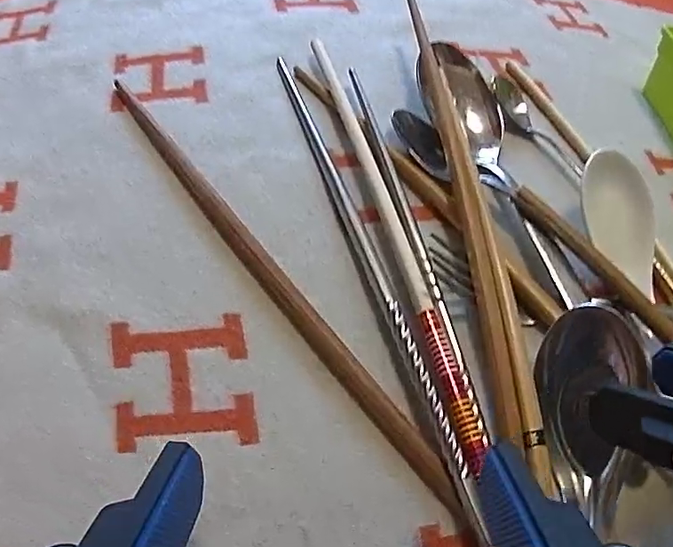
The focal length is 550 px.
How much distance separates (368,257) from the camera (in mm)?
196

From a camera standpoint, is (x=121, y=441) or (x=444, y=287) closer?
(x=121, y=441)

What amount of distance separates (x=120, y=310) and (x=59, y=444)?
0.051m

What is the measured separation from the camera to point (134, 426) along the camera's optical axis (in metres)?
0.159

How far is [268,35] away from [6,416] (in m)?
0.215

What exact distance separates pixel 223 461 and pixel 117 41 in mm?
217

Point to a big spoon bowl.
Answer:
[589, 384]

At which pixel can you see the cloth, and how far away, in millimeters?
(47, 295), 178 millimeters

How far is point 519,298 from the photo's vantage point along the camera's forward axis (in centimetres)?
19.4

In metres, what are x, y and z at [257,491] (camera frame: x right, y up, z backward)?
(-0.024, -0.065, -0.154)

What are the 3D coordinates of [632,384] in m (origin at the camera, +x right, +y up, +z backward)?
(0.099, -0.036, -0.160)

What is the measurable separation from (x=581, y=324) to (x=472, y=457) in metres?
0.057

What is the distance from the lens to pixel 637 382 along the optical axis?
16.0cm

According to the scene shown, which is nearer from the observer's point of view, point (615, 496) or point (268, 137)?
point (615, 496)

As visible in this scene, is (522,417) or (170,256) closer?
(522,417)

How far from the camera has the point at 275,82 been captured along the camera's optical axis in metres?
0.243

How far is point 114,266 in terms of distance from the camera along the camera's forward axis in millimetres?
187

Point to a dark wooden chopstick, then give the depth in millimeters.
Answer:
(269, 286), 188 millimeters

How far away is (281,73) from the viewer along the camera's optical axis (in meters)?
0.247

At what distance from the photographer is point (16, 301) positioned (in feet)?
0.574
